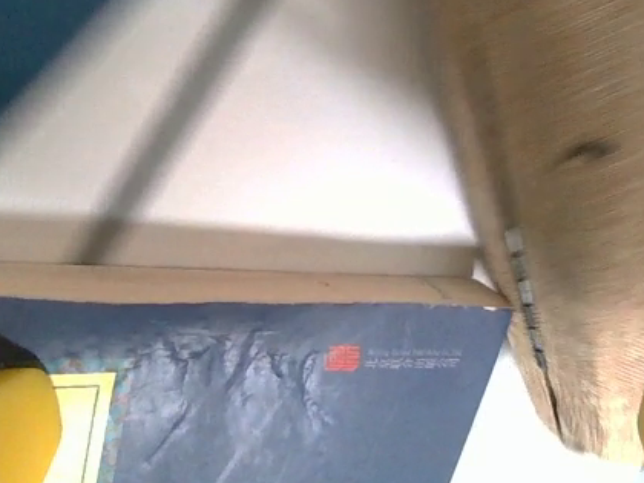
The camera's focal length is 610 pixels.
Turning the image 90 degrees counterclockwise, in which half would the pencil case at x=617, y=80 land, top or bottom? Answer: top
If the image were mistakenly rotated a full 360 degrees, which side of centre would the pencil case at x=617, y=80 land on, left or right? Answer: right
